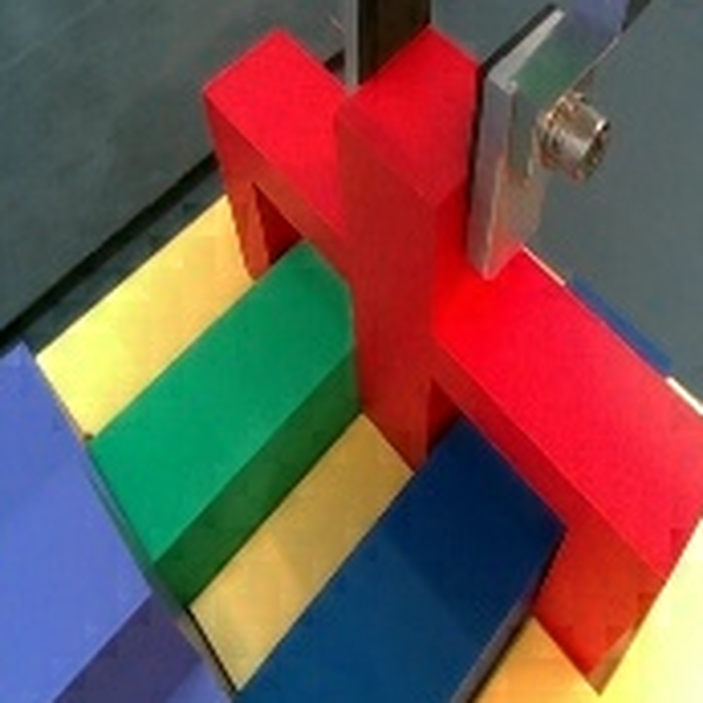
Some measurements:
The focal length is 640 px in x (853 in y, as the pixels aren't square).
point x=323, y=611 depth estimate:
16 centimeters.
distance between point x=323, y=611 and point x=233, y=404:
5 centimeters.
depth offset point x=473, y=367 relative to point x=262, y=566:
-5 centimeters.
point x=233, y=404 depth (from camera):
19 centimeters.
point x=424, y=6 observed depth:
14 centimeters.
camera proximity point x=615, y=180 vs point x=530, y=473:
Point x=530, y=473.
